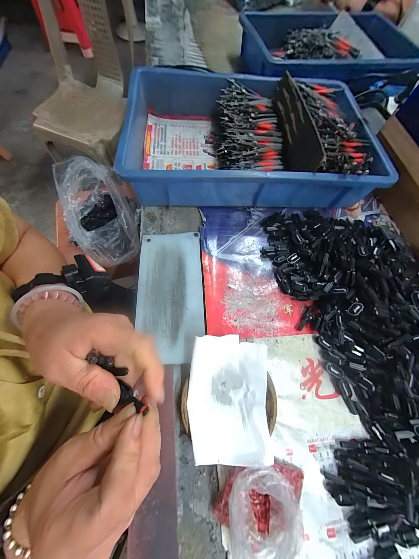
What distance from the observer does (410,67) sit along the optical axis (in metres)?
0.461

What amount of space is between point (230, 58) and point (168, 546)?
1.035 metres

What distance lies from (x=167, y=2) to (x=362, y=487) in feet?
4.976

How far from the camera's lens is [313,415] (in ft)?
0.808

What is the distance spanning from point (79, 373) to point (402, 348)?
35.4 centimetres

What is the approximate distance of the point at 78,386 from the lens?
0.148m

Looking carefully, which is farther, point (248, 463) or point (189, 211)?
point (189, 211)

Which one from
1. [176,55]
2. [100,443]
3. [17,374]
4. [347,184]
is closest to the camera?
[100,443]

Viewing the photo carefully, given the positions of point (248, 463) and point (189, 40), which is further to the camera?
point (189, 40)

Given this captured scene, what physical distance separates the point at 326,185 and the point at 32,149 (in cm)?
189.2

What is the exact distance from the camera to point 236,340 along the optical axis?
0.245m

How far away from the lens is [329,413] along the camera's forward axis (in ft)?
0.817

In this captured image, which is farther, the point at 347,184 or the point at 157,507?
the point at 347,184

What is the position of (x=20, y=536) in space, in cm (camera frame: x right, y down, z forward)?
(-14.6, 19.8, 15.2)

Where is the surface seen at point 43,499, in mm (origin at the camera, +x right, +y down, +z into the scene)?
(-106, 140, 125)

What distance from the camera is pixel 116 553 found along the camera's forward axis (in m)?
0.552

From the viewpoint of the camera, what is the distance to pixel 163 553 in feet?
0.625

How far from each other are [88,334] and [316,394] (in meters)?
0.277

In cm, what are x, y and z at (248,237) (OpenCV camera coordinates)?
(6.7, -7.3, 34.3)

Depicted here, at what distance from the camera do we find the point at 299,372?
0.264 meters

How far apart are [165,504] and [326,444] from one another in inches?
7.62

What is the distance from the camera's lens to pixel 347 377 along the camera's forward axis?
259 mm

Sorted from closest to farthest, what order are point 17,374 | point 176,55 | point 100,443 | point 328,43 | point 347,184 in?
point 100,443 → point 17,374 → point 347,184 → point 328,43 → point 176,55
